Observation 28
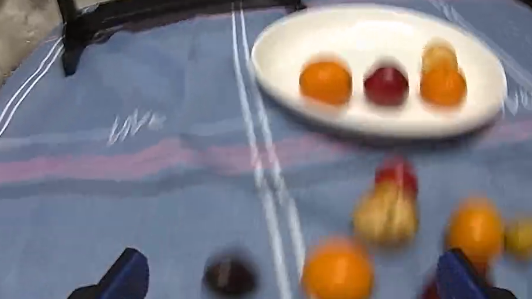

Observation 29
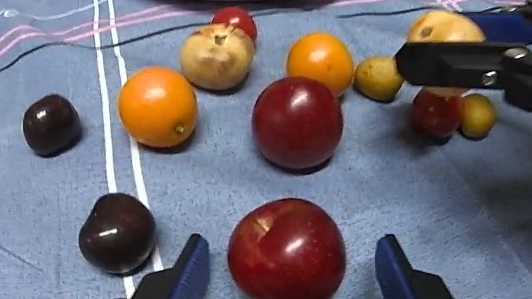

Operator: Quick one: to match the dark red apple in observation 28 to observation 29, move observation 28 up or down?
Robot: down
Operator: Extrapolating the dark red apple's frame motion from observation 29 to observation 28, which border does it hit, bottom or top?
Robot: top
